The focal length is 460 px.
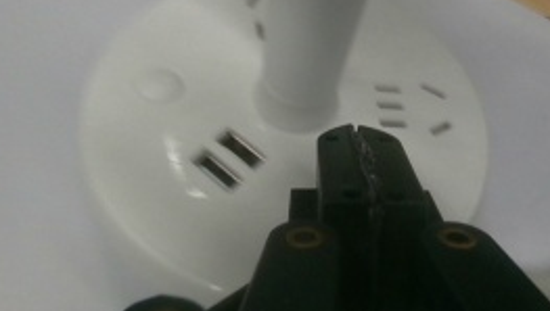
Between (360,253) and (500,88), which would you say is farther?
(500,88)

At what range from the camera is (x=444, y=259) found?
66mm

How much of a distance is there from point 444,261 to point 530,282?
12 millimetres

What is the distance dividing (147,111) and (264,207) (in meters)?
0.041

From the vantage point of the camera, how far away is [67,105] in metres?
0.158

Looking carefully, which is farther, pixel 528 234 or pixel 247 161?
pixel 528 234

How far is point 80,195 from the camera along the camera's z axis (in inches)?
5.59

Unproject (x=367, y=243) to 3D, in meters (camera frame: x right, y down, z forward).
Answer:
(0.016, 0.015, 0.076)

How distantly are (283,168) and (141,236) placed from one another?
0.038 m

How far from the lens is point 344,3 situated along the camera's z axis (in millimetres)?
90

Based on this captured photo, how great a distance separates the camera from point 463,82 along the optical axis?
140mm

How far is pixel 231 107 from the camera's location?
0.126 meters

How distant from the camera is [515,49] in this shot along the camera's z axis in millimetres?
194

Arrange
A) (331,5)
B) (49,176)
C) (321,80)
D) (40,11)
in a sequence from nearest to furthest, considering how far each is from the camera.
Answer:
1. (331,5)
2. (321,80)
3. (49,176)
4. (40,11)

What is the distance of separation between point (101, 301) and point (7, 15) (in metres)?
0.117

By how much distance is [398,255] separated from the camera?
0.249 ft

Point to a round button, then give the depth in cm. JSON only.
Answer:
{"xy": [157, 86], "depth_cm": 12.8}

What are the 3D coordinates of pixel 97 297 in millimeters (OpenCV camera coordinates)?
(-48, 38, 127)
